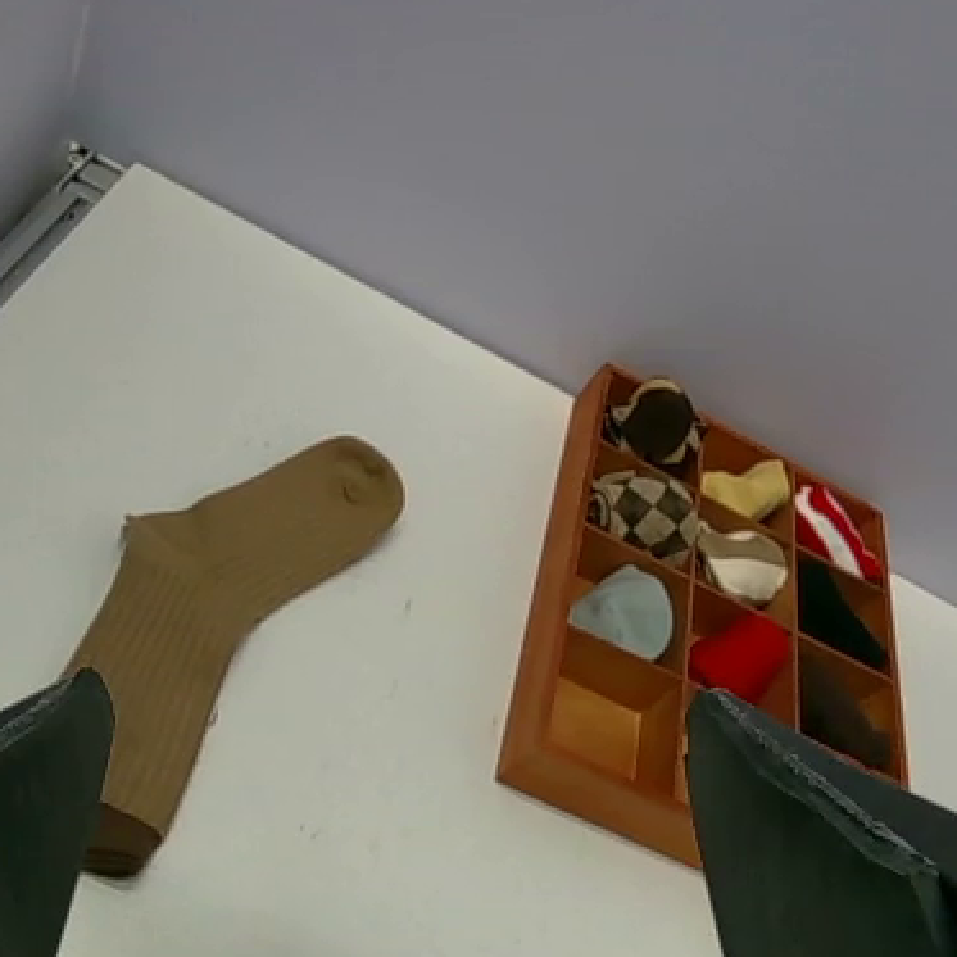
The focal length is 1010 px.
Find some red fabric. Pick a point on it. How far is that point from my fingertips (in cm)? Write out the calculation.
Where the fingertips would meet: pixel (395, 706), depth: about 14.9 cm
Red fabric: pixel (737, 658), depth: about 63.7 cm
Forward = object depth - fingertip depth = 63.7 - 14.9 = 48.8 cm
Right of the fingertips: about 19.8 cm
Down from the fingertips: about 2.8 cm
Total distance = sqrt(forward^2 + right^2 + down^2) = sqrt(48.8^2 + 19.8^2 + 2.8^2) = 52.7 cm
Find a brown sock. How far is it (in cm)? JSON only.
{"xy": [209, 568], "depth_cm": 55.7}
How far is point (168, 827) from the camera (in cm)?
47.5
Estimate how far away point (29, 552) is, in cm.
52.6
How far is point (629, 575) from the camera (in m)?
0.65
